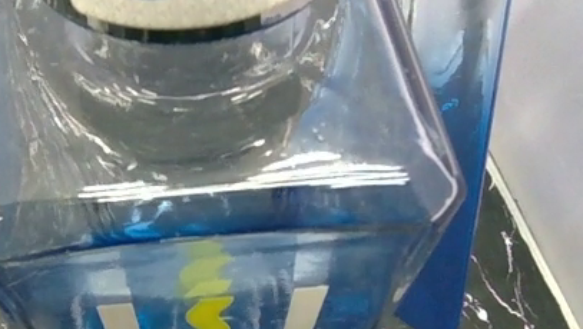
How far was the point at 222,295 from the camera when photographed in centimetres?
7.6

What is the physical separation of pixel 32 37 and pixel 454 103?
0.17 m

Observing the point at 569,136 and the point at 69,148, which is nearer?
the point at 69,148

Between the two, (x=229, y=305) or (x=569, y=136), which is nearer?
(x=229, y=305)

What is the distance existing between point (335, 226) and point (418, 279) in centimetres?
19.3

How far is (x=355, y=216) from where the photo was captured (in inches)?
2.69

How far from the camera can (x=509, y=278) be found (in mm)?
403

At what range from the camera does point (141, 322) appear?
0.08m

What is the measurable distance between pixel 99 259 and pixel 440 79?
0.566 feet

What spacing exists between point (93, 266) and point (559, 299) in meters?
0.40

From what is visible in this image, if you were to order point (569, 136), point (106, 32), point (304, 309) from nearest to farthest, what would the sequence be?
point (106, 32) → point (304, 309) → point (569, 136)

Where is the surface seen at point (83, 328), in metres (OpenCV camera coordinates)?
(-0.027, 0.022, 0.078)

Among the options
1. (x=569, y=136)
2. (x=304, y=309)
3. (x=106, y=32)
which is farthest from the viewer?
(x=569, y=136)

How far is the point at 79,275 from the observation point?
0.07 meters

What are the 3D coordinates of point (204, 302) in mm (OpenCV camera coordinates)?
(-11, 18, 77)

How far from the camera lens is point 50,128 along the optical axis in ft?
0.21

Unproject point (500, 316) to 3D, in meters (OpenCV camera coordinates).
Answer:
(0.127, 0.094, 0.388)

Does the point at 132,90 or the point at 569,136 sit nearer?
the point at 132,90

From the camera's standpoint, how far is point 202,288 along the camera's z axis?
0.07 metres

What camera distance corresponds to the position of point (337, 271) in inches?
2.98

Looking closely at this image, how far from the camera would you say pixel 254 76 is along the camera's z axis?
0.07 meters
